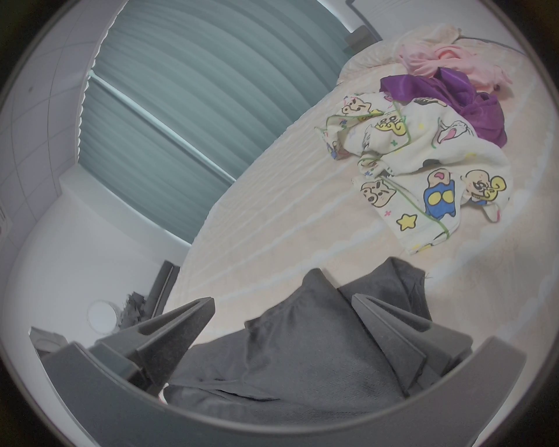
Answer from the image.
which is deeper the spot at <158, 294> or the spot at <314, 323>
The more distant is the spot at <158, 294>.

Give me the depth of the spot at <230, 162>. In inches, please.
56.7 inches, roughly.

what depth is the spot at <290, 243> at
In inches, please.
About 10.0 inches from the camera.

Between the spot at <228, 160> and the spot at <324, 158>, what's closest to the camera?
The spot at <324, 158>.

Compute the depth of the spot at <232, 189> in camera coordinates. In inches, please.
Approximately 42.7 inches.

